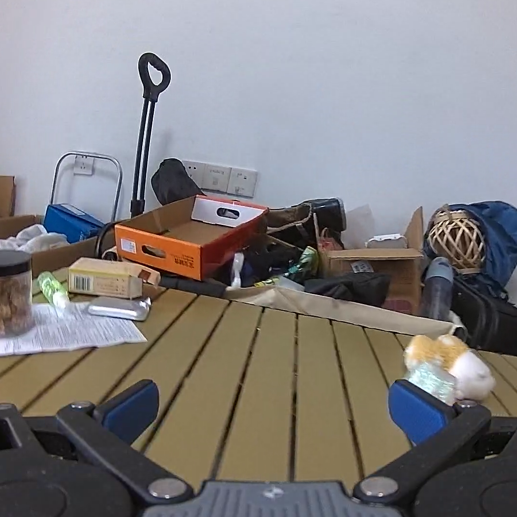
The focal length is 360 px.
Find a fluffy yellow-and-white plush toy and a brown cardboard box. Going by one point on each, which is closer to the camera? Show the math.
Fluffy yellow-and-white plush toy: pixel (447, 351), depth ≈ 46.3 cm
Brown cardboard box: pixel (402, 264), depth ≈ 78.6 cm
Compare the depths: 46.3 < 78.6
Closer: fluffy yellow-and-white plush toy
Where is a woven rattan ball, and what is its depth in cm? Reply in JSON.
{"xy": [455, 237], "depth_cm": 99.8}
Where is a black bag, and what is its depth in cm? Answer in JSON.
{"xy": [493, 336], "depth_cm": 62.5}
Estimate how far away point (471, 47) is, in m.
0.947
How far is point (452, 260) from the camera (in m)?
1.013
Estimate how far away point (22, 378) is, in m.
0.299
